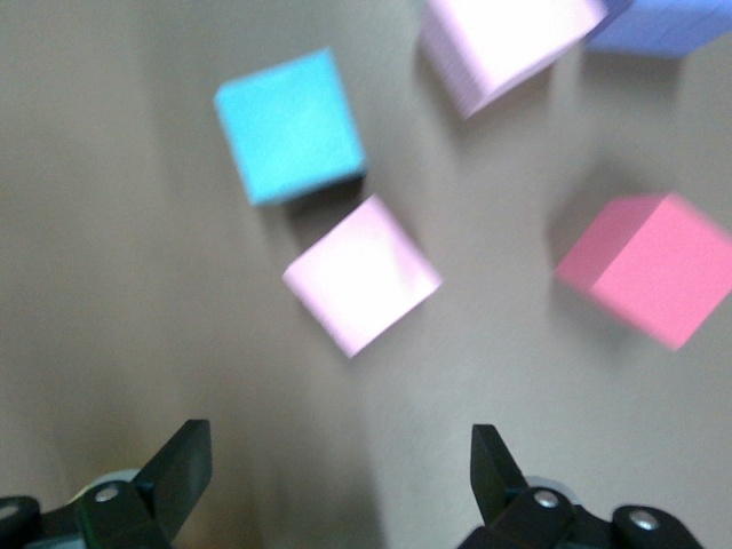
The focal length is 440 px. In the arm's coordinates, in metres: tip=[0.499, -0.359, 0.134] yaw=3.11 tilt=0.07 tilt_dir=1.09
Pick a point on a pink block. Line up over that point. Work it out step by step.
Pink block: pixel (652, 260)
Spot straight below the gripper: (360, 339)
Offset right in the image: about 0.157 m
Offset up in the image: about 0.059 m
Image right, in the arm's axes = (cos(yaw), sin(yaw)) = (cos(3.11), sin(3.11)) = (-1.000, 0.032)
Image up, in the arm's axes = (-sin(yaw), cos(yaw)) = (-0.032, -1.000)
Move = offset right * image right + offset up * image up = 0.157 * (-1.000, 0.032) + 0.059 * (-0.032, -1.000) = (-0.159, -0.054) m
Target = tip + move = (0.499, -0.359) + (-0.159, -0.054) = (0.340, -0.413) m
Distance to move = sqrt((-0.159)^2 + (-0.054)^2) = 0.168 m
Lined up before moving (within 0.02 m)? 0.168 >= 0.02, so no
